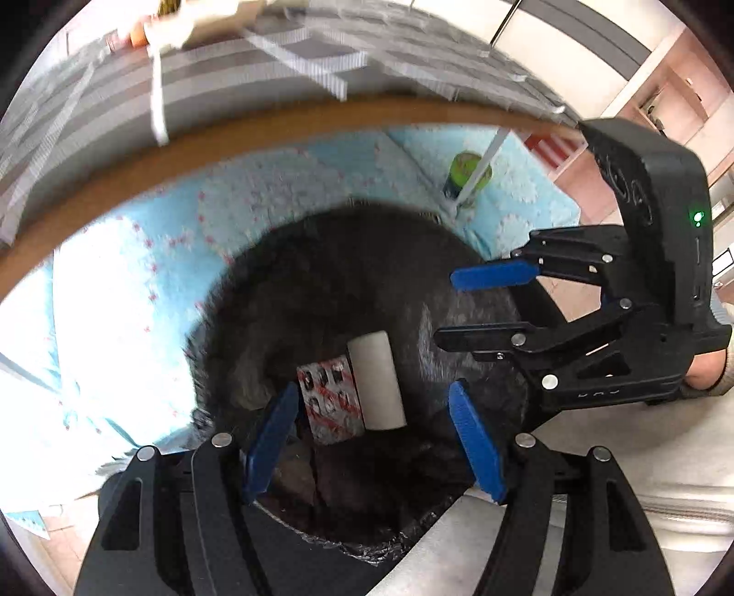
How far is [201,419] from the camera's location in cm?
11.3

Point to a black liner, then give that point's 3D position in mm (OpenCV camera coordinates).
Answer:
(347,275), at (-21, -30, 223)

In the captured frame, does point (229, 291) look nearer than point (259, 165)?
Yes

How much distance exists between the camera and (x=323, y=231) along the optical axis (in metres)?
0.17

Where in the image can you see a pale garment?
[642, 458]

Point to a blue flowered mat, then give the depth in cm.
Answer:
[137,297], 24.2 cm

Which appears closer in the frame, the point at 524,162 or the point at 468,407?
the point at 468,407

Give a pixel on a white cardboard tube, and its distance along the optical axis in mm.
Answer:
(375, 384), 284 mm

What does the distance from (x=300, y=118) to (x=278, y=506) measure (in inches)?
6.83

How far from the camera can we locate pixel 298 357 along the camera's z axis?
28.5cm

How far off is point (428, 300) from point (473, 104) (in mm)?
178

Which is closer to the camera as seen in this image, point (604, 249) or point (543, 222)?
point (604, 249)

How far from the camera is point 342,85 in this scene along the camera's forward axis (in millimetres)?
62

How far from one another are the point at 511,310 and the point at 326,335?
0.19 meters

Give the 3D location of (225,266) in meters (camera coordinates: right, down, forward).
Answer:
(-0.172, -0.054, 0.289)

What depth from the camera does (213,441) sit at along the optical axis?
2.72 inches

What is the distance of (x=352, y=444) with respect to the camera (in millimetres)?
269

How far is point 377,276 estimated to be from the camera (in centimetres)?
23.5

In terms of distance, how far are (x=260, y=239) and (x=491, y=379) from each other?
20.6 cm

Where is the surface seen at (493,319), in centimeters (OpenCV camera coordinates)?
(9.5, 0.5, 21.1)

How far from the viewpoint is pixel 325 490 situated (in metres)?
0.18
